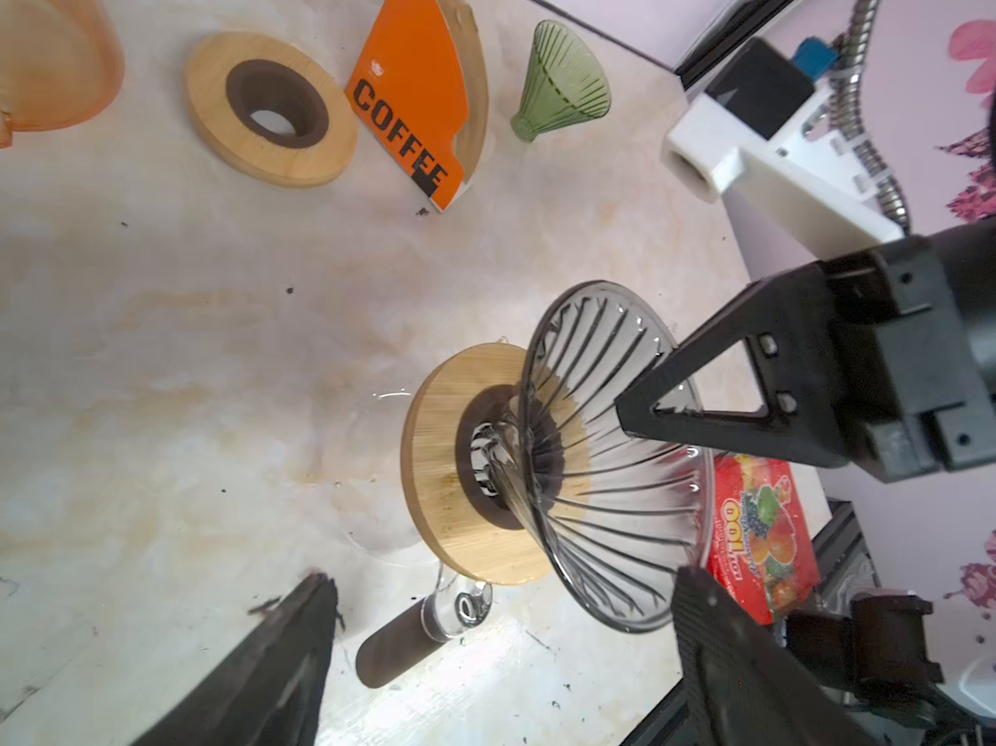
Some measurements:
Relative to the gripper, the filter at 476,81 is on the left.
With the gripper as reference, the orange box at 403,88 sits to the left.
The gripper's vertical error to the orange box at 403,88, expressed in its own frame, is 102mm up.
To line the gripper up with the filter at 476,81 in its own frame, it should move 14mm left and 105mm up.
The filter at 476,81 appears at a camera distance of 314mm.
